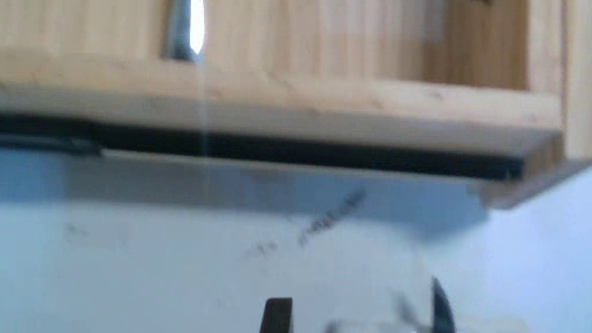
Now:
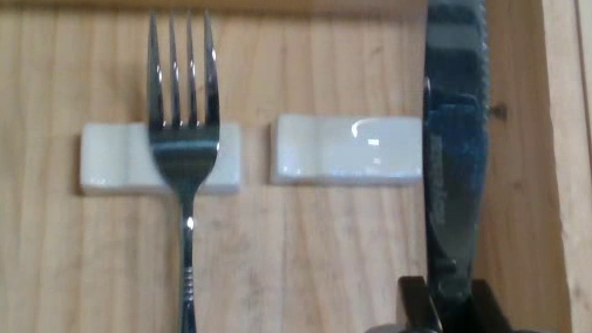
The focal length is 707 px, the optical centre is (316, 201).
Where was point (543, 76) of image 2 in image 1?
out of view
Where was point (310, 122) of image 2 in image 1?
out of view
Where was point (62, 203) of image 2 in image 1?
out of view
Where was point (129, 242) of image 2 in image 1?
out of view
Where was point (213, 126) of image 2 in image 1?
out of view
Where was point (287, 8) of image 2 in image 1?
out of view
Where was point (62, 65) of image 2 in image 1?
out of view
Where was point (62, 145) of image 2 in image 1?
out of view
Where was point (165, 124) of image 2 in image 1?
out of view
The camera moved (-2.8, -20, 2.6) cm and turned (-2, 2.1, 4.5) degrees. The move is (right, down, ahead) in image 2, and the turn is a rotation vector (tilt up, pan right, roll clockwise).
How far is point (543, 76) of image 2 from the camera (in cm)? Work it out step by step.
Same point in image 1: out of view, so can't triangulate
Depth by eye ≈ 29.5 cm
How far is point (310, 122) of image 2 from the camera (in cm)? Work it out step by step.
Same point in image 1: out of view, so can't triangulate
Depth by eye ≈ 35.2 cm
